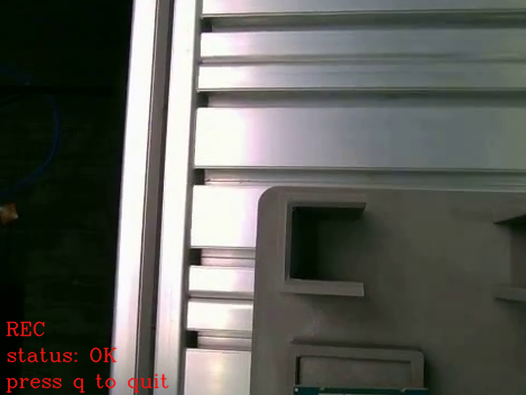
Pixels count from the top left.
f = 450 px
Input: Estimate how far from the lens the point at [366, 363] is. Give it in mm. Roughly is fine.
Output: 182
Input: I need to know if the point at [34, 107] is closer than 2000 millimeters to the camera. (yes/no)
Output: yes
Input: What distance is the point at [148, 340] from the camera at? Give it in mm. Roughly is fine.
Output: 216
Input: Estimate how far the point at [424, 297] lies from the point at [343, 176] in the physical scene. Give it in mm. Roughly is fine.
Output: 68
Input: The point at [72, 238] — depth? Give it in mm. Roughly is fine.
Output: 1094
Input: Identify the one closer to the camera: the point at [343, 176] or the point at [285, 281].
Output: point at [285, 281]
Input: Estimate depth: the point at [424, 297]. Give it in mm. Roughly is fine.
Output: 193
